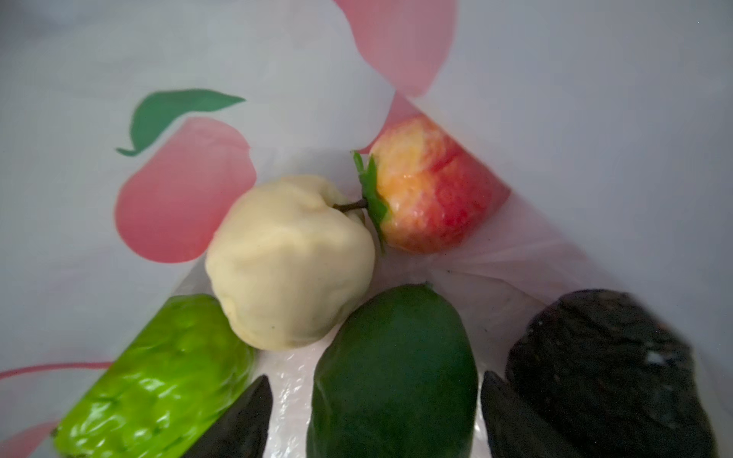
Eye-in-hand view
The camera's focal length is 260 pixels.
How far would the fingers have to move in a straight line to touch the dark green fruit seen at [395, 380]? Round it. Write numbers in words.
Two centimetres

